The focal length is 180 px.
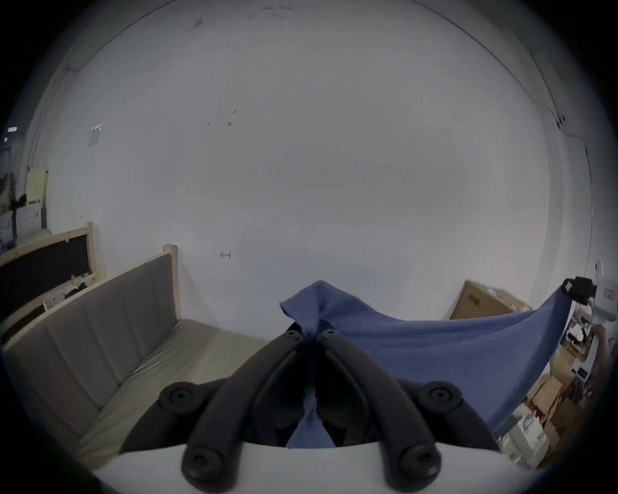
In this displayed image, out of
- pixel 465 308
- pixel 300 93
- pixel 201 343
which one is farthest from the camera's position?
pixel 465 308

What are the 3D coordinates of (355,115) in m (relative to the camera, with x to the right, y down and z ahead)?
(0.188, -0.533, 0.599)

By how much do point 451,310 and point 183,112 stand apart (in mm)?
1771

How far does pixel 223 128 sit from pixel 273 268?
63.4 centimetres

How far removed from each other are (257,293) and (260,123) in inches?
28.29

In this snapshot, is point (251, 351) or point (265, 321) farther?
point (265, 321)

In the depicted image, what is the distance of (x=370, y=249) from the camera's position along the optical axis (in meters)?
0.732

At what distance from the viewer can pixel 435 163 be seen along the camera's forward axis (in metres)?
0.642

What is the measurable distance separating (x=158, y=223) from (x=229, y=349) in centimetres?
67.8

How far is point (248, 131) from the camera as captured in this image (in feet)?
1.994

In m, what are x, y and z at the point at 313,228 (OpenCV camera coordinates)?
(0.015, -0.074, 0.707)

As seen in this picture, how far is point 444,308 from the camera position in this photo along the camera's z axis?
82.5 centimetres

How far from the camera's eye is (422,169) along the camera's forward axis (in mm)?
651

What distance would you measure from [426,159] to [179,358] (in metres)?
1.346

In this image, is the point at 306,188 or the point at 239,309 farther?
the point at 239,309

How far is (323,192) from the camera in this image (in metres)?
0.675

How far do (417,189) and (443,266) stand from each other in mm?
416

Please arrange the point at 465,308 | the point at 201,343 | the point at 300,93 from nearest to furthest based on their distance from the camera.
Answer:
the point at 300,93 → the point at 201,343 → the point at 465,308

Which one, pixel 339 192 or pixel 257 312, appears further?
pixel 257 312

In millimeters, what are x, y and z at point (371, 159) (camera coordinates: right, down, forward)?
(248, -351, 645)

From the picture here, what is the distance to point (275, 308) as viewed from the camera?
0.784 metres

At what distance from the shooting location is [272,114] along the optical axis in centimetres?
59.4

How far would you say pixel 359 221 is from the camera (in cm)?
70.4
